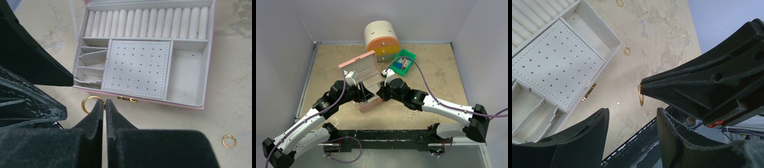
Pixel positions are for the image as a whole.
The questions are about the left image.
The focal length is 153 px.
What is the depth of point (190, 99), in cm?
25.3
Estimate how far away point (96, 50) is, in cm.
29.6
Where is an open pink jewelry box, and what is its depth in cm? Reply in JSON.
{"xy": [165, 101], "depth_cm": 23.0}
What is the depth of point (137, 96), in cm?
24.7
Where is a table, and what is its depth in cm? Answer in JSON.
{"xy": [235, 94], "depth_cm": 26.8}
